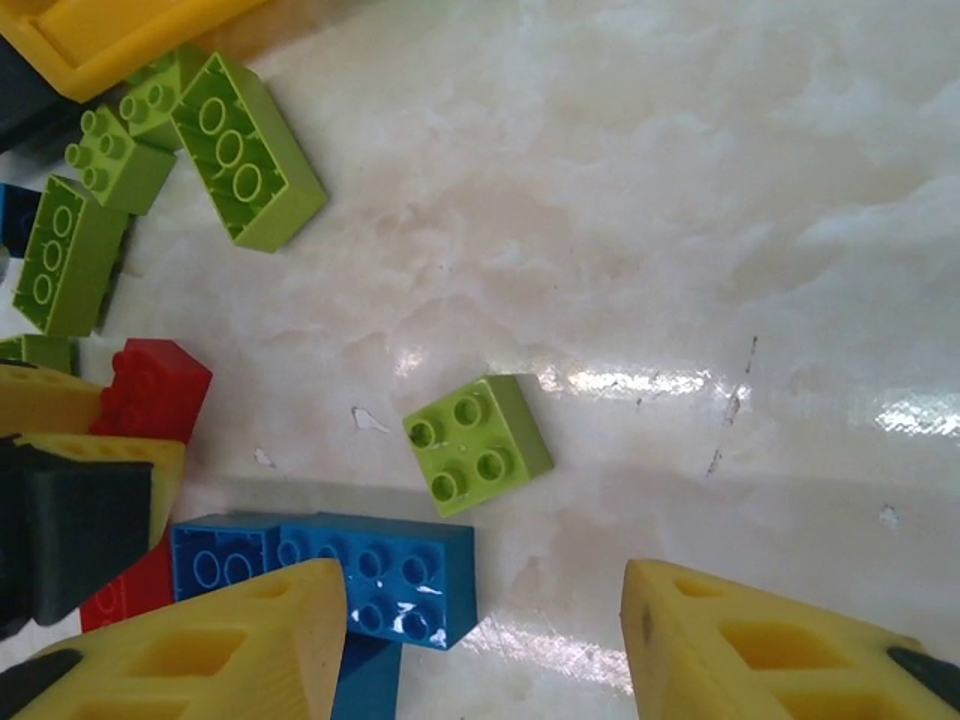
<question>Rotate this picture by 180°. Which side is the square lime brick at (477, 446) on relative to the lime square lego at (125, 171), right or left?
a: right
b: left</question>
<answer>b: left</answer>
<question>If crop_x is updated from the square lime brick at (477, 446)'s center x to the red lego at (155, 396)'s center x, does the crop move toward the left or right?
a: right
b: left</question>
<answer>b: left</answer>
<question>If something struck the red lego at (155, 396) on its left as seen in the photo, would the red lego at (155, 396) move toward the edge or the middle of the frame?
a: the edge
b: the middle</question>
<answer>b: the middle</answer>
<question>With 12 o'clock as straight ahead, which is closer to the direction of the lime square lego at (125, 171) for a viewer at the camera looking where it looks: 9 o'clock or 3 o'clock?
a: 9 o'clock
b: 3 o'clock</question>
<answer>a: 9 o'clock</answer>
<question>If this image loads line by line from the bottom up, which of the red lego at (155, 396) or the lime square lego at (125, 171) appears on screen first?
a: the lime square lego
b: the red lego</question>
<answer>b: the red lego</answer>
